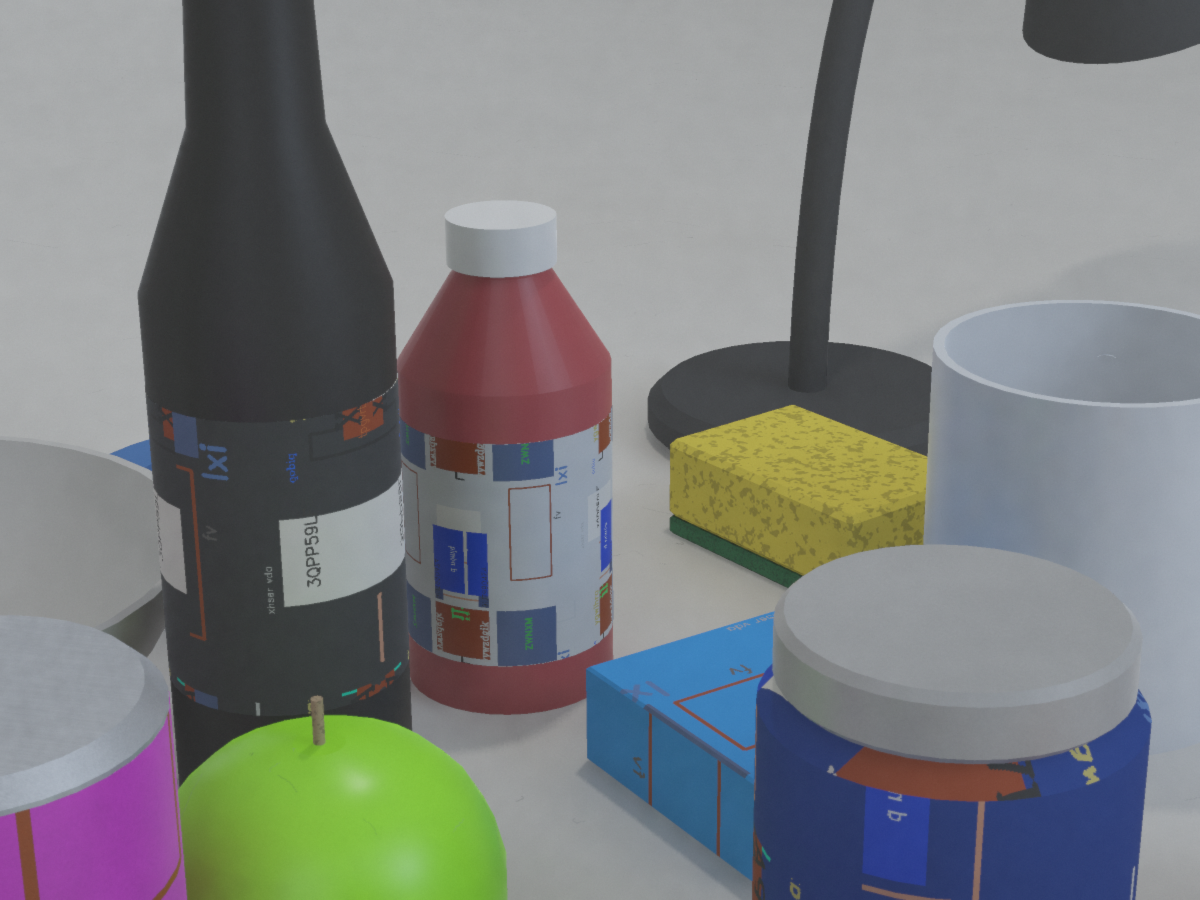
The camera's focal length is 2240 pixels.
Comparing the sponge at pixel (794, 492) with the bottle at pixel (506, 473), the nearer to the camera is the bottle.
Comparing the jar at pixel (949, 732) with the point at (1184, 591), the nearer to the camera is the jar at pixel (949, 732).
Comparing the point at (1071, 204) with the mug at pixel (1082, 465), the nearer to the camera is the mug at pixel (1082, 465).
Comparing the point at (774, 545) with the point at (899, 71), the nearer to the camera is the point at (774, 545).
Comparing the point at (963, 285) with the point at (1066, 484), the nearer to the camera is the point at (1066, 484).
In this image, the depth of the point at (578, 407) is roughly 59.7 cm.
Measured in 3D, the distance from the bottle at pixel (506, 473) to the point at (1184, 591) is 18.0 cm.
The distance from the point at (1071, 204) to the sponge at pixel (794, 492) is 49.3 cm.
